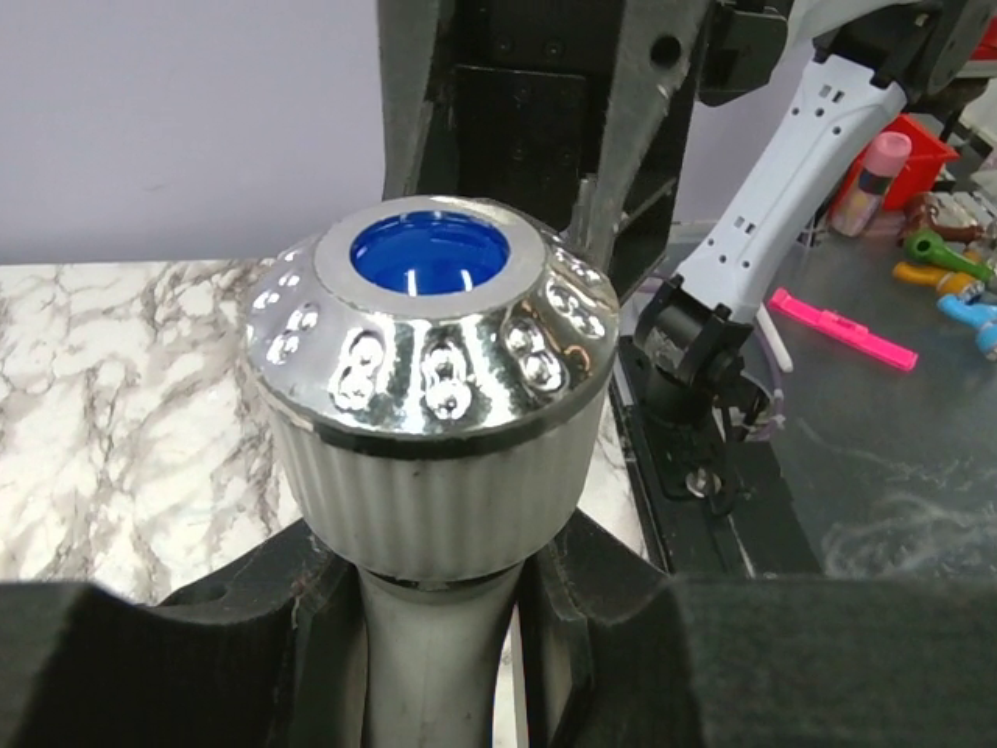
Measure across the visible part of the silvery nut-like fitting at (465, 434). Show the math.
Physical span ≈ 4.1 cm
Endpoints: (394, 200), (506, 568)
Span in the image = sqrt((506 - 394)^2 + (568 - 200)^2) = 385 px
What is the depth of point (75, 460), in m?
0.600
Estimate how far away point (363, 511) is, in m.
0.064
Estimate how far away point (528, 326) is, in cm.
5.9
